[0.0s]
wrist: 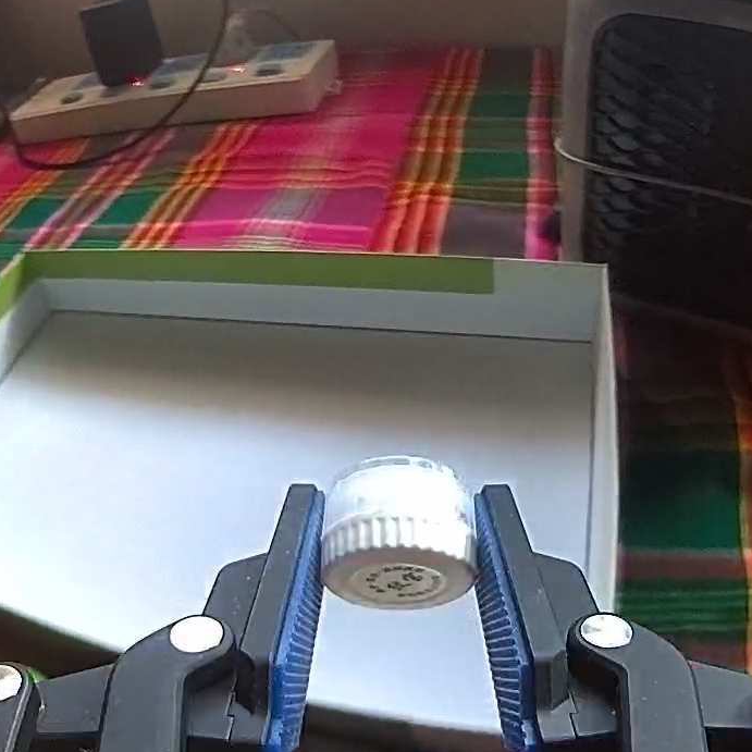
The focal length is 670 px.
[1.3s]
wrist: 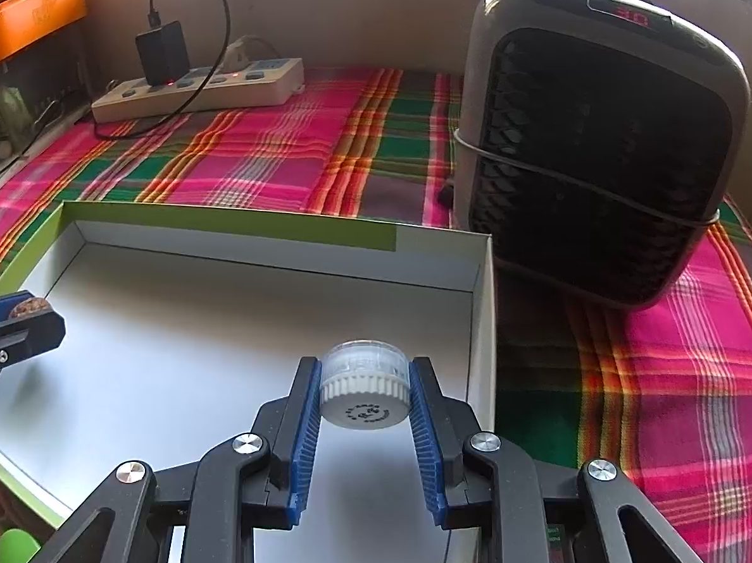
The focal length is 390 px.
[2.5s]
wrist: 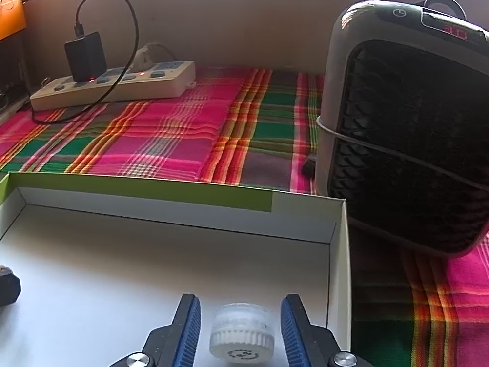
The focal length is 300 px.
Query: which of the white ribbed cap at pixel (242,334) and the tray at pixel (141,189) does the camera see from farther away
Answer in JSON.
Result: {"answer": "tray"}
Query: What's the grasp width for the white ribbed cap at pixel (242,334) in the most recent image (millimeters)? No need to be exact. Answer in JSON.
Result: {"answer_mm": 25}
